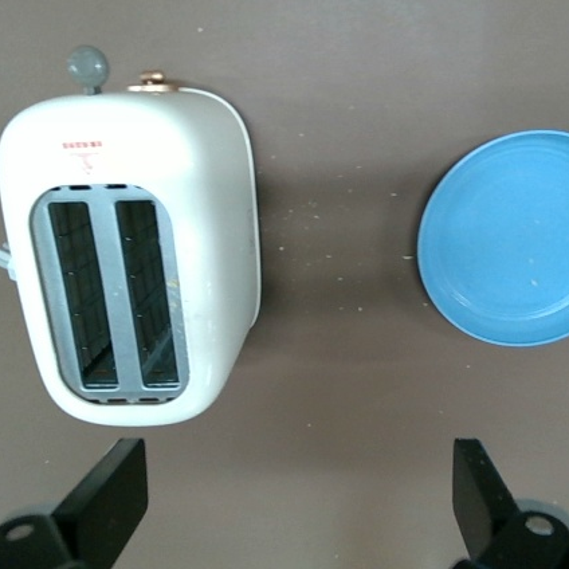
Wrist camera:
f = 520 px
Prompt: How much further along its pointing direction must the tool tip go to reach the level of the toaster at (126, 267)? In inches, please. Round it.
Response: ~7 inches

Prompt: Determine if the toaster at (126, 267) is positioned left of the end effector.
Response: Yes

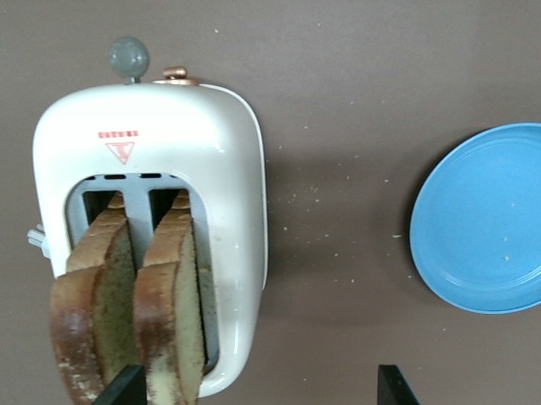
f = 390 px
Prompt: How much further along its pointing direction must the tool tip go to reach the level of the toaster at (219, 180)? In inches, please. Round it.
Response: ~3 inches

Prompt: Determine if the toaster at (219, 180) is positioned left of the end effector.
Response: Yes

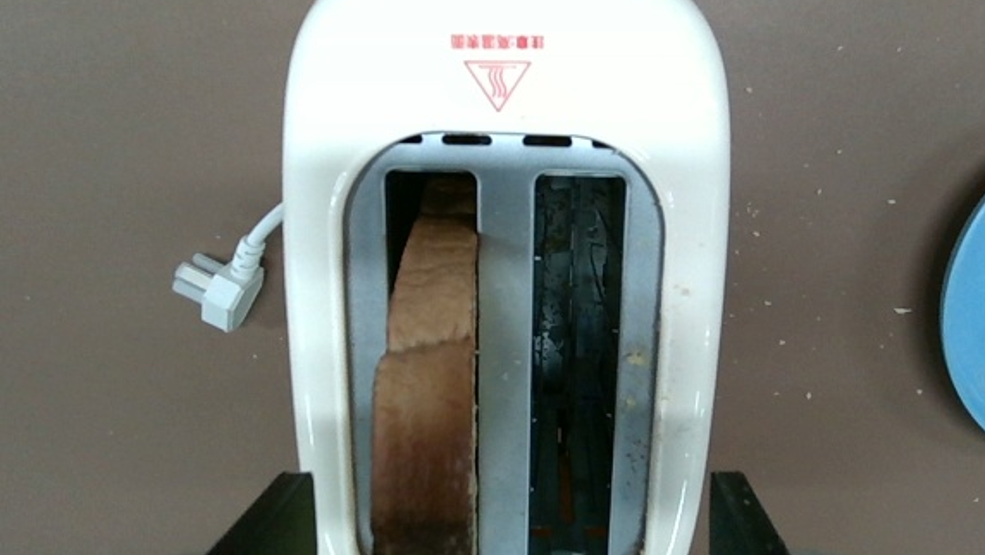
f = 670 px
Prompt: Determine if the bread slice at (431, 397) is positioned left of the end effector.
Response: Yes

